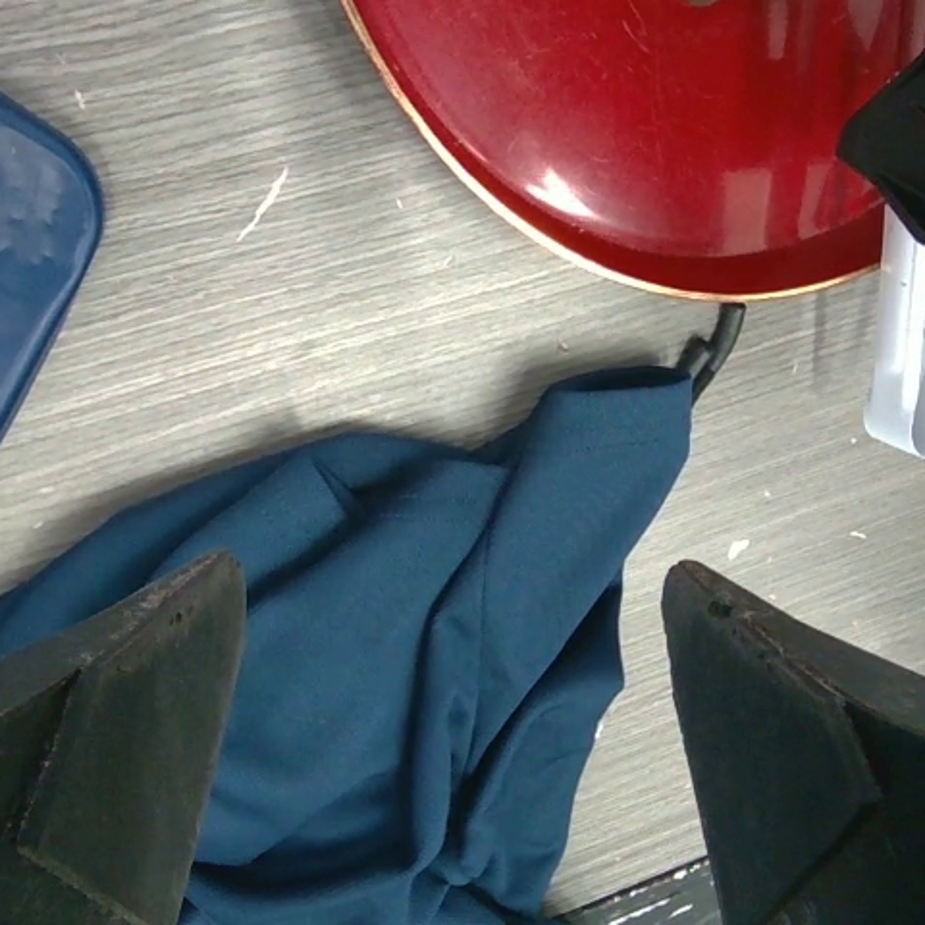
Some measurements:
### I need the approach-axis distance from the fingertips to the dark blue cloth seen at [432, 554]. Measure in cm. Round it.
8

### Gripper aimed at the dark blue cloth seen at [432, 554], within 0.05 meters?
No.

